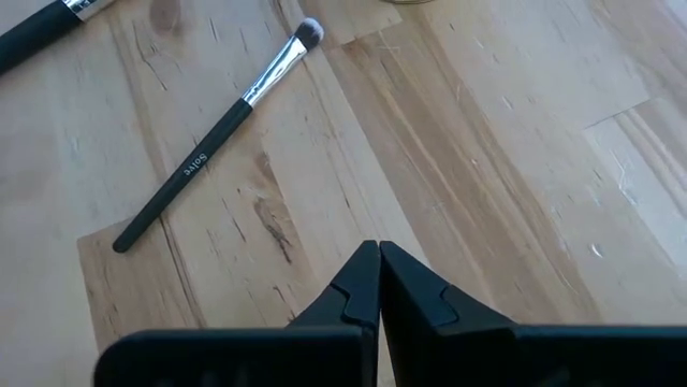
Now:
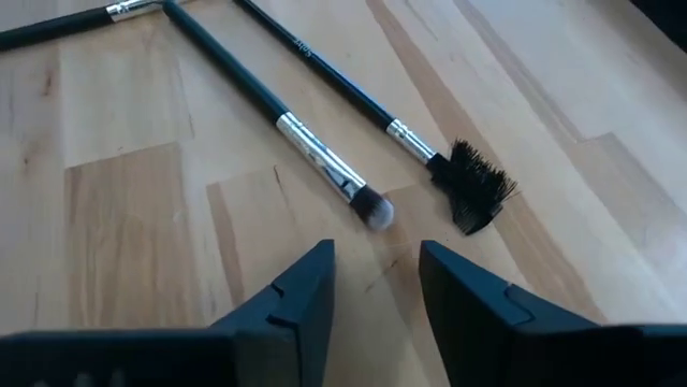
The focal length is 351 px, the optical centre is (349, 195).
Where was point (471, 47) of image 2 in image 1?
out of view
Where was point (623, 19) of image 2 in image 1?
out of view
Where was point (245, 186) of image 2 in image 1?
out of view
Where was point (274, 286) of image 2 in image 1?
on the gripper
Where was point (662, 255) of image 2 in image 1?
out of view
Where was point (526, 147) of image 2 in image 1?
out of view
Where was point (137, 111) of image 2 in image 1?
out of view
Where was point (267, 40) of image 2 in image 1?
out of view
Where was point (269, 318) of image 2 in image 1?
on the gripper
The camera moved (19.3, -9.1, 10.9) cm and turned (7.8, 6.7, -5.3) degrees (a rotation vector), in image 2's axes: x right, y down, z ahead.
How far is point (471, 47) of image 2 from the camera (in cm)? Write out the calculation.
Match in image 1: out of view, so can't triangulate
Estimated depth: about 14.9 cm
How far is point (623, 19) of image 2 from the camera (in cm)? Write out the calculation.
Match in image 1: out of view, so can't triangulate
Estimated depth: about 16.7 cm
